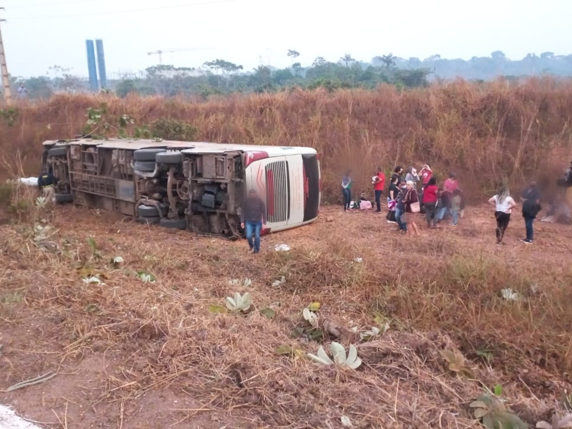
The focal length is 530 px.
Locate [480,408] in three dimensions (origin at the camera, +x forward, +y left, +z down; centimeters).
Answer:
(305, -114, 113)

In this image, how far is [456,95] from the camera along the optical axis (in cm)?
1770

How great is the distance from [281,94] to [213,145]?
9.36m

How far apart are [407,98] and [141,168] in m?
11.5

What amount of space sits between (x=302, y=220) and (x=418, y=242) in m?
2.39

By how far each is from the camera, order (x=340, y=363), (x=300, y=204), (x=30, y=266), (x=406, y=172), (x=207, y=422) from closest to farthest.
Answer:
(x=207, y=422), (x=340, y=363), (x=30, y=266), (x=300, y=204), (x=406, y=172)

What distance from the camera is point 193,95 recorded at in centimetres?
2219

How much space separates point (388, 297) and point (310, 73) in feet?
105

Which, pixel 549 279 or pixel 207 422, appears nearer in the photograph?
pixel 207 422

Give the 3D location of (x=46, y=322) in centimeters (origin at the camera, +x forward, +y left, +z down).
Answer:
(419, 190, 86)

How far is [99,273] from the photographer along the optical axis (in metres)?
5.45

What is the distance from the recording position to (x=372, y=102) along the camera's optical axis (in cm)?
1847

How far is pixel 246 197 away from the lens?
8839mm

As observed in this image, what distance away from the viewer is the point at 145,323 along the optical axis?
156 inches

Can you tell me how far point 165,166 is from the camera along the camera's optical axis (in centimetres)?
967

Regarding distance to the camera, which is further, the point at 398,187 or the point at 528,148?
the point at 528,148

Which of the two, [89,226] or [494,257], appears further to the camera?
[89,226]

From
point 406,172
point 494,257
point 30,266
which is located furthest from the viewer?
point 406,172

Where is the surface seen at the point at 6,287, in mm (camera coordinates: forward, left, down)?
(4879, 2570, 672)

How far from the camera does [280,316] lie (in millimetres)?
4794

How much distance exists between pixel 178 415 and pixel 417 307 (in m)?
2.97

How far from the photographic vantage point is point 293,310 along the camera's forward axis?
5035 millimetres

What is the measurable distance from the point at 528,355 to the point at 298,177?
6003mm
